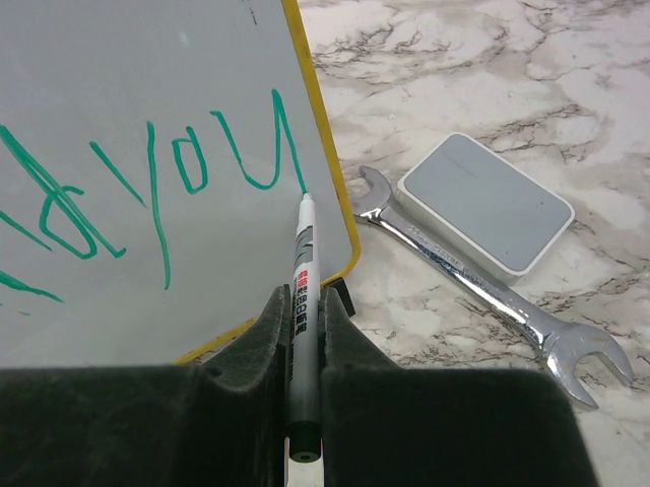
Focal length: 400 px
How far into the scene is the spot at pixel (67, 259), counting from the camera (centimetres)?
17.2 centimetres
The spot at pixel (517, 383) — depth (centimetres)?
3.4 centimetres
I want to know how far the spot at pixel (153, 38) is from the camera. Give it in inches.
5.4 inches
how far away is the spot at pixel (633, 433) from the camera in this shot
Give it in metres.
0.227 metres
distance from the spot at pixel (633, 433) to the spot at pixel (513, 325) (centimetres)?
8.6 centimetres
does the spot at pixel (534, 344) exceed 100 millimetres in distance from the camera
yes
